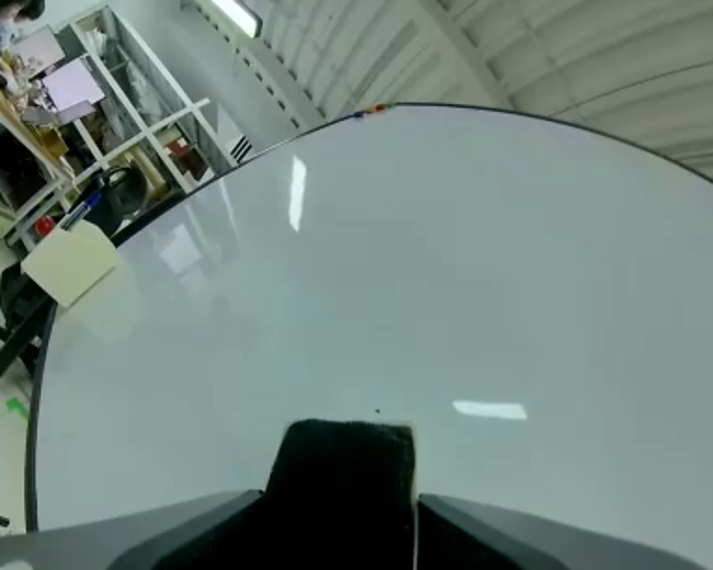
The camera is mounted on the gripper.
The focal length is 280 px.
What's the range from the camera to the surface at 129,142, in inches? 69.6
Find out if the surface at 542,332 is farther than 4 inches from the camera yep
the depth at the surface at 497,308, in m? 0.163
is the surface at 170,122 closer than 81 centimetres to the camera nope
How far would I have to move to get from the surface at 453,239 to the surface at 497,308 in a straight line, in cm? 7.8
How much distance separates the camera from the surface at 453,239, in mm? 222
